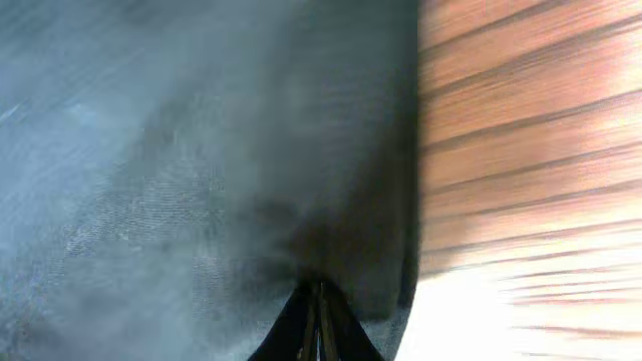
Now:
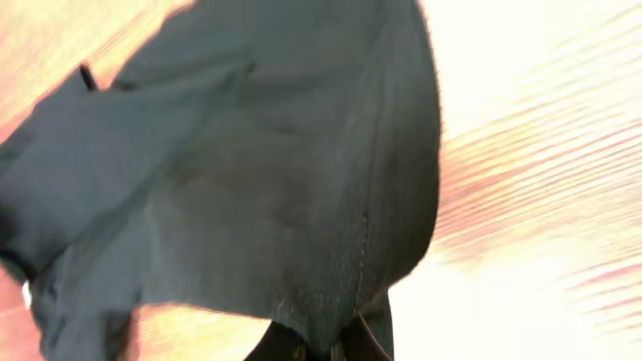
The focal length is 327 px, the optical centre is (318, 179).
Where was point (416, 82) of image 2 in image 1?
out of view
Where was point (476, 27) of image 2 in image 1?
out of view
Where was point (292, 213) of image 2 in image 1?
out of view
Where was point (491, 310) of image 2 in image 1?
out of view
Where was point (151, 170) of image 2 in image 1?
out of view
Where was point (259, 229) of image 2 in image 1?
out of view
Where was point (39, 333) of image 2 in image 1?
out of view
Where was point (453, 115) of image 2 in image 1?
out of view
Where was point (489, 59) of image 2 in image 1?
out of view
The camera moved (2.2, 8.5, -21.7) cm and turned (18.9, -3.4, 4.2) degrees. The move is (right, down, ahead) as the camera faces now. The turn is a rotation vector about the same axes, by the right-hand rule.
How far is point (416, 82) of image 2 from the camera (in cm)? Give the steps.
Same point in image 1: out of view, so can't triangulate
Estimated depth ≈ 26.4 cm
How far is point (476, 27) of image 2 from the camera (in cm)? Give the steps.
Same point in image 1: out of view, so can't triangulate
Estimated depth ≈ 24.5 cm
